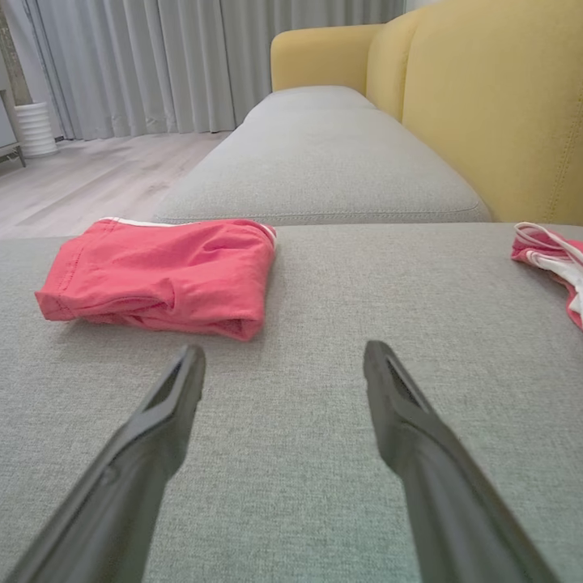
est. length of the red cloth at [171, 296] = 14.7 cm
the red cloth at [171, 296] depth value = 23.3 cm
